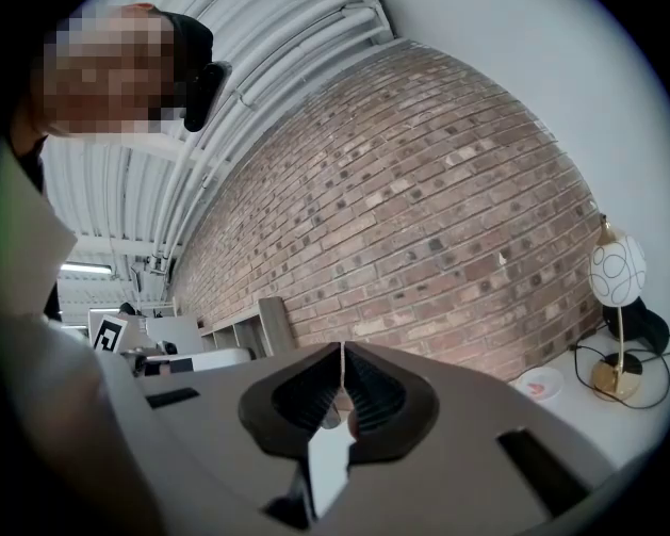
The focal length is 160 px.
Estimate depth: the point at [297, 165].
About 75.9 cm.

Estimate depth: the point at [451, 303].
About 42.1 cm.

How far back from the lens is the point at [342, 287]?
About 60.3 cm.

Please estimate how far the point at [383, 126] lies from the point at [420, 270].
About 62.1 cm.

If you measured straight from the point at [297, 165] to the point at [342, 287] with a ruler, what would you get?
About 67.4 cm.

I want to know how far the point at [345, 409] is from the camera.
About 56.9 cm.

